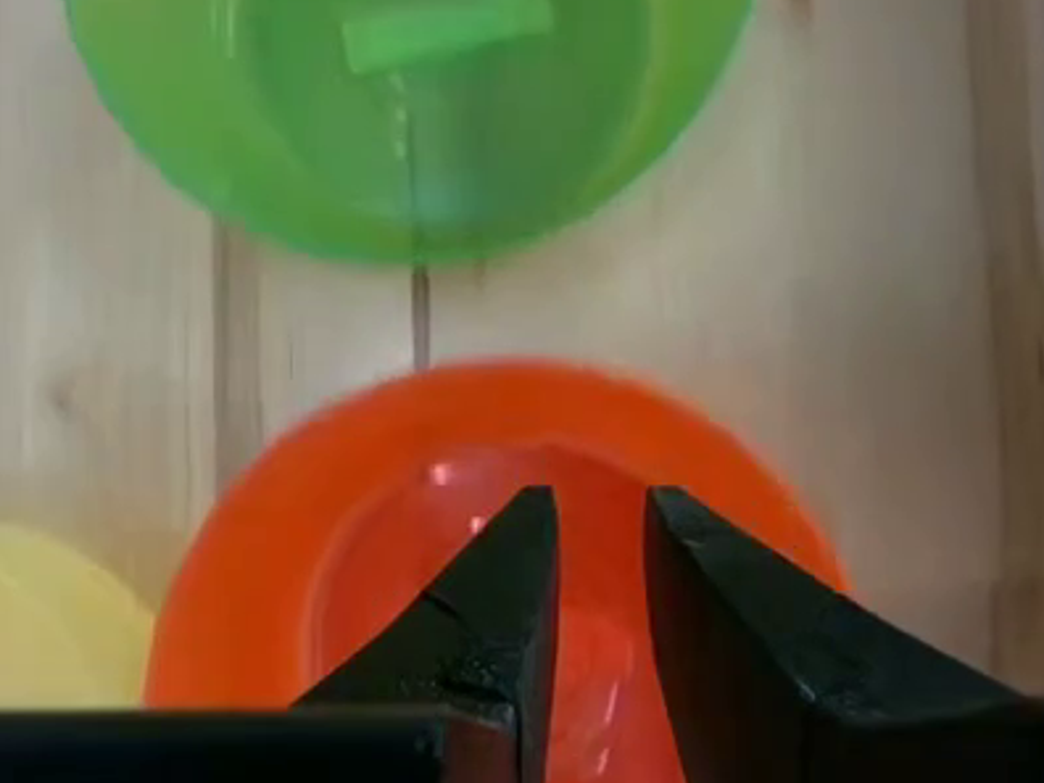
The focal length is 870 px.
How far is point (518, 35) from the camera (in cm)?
18.8
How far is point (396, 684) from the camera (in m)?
0.06
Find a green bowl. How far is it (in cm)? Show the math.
Location: (402, 83)
Edge pixels: (101, 89), (707, 89)
Span in pixels = 707 − 101 = 606 px
Physical span ≈ 13.3 cm
Depth = focal length × physical span / span in pixels = 870 × 13.3 / 606 = 19.1 cm
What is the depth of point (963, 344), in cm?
18.2
